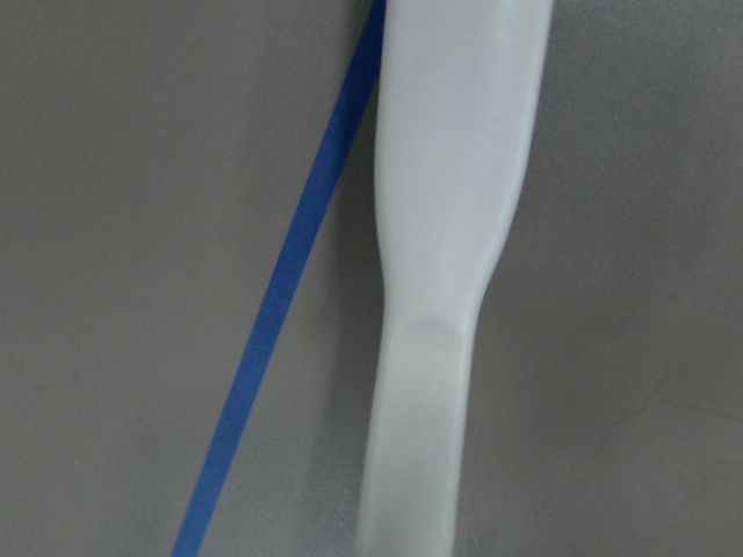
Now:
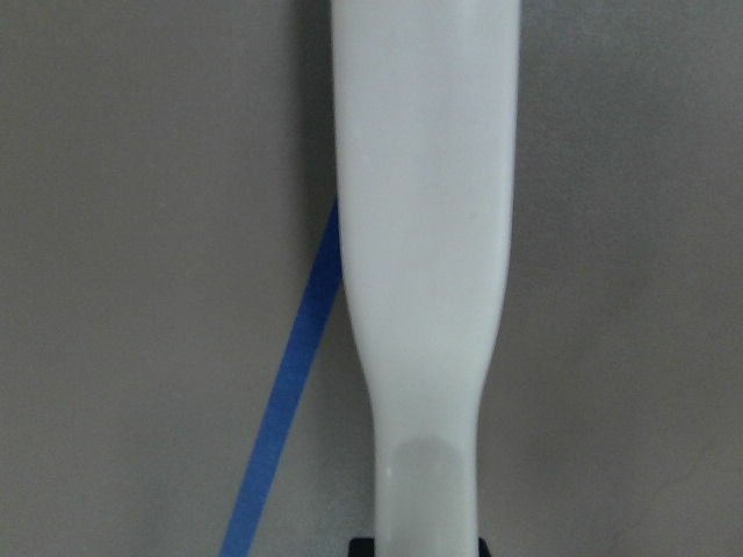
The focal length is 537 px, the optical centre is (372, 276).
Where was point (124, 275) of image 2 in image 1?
[125, 197]
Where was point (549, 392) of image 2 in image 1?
[517, 323]
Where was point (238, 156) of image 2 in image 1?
[236, 87]
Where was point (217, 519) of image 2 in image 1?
[202, 434]
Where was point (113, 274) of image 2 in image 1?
[115, 195]
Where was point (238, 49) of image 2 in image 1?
out of view
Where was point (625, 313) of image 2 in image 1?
[590, 250]
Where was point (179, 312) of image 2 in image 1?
[175, 234]
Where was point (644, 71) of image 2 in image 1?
[616, 21]
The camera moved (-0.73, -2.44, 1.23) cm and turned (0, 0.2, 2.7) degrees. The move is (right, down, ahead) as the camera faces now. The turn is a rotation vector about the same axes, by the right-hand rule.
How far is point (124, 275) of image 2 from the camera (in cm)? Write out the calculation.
Same point in image 1: (125, 197)
Lens distortion: small
Corrected for the turn = (125, 197) rotated by (0, -0.2, -2.7) degrees = (119, 209)
Disparity in y = 209 − 275 = -66 px
Pixels from centre = 209 − 276 = -67 px
Depth = (focal length × move down − pixels from centre × move ahead) / disparity = (537 × (-2.44) − (-67) × 1.23) / (-66) = (-1310.28 − (-82.41)) / (-66) = -1227.87 / (-66) = 18.6 cm
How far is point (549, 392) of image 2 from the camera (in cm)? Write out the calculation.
Same point in image 1: (517, 323)
Lens distortion: small
Corrected for the turn = (517, 323) rotated by (0, -0.2, -2.7) degrees = (517, 316)
Disparity in y = 316 − 392 = -76 px
Pixels from centre = 316 − 276 = 40 px
Depth = (focal length × move down − pixels from centre × move ahead) / disparity = (537 × (-2.44) − 40 × 1.23) / (-76) = (-1310.28 − 49.2) / (-76) = -1359.48 / (-76) = 17.9 cm
